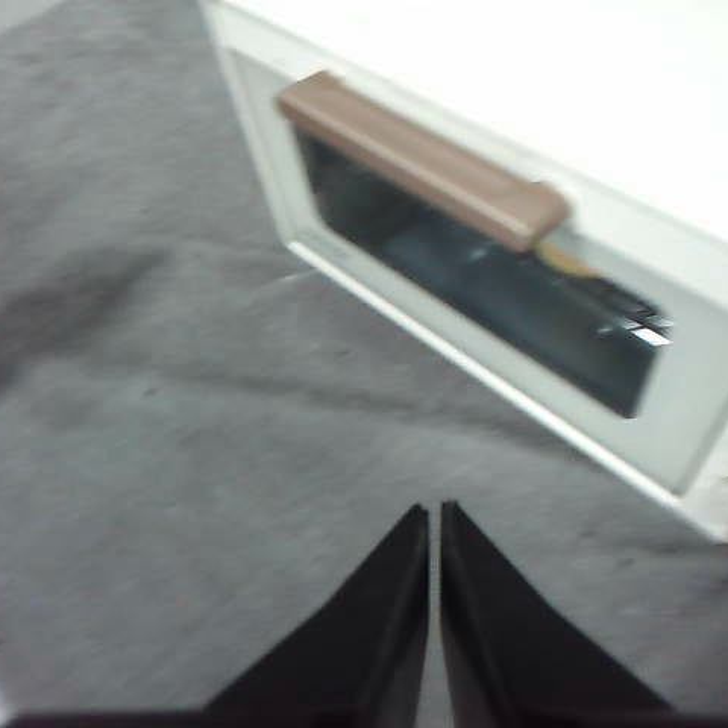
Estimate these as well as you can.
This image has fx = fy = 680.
1. What's the depth to the handle at (511, 208)? Round it.
In camera coordinates, the handle at (511, 208) has a depth of 0.24 metres.
2. Would a 0.012 metres slot accommodate the handle at (511, 208) widthwise? True or false?
False.
